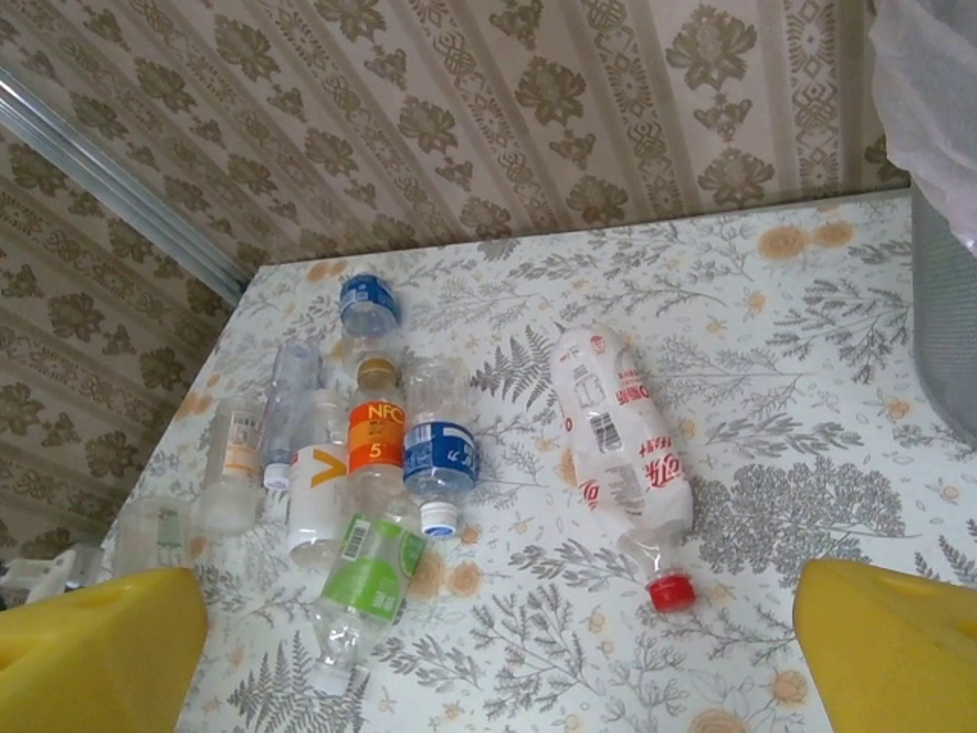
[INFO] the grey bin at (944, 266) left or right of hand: Right
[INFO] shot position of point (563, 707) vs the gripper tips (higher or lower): Lower
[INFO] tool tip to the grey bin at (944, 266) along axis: 221 mm
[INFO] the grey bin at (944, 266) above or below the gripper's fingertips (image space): Above
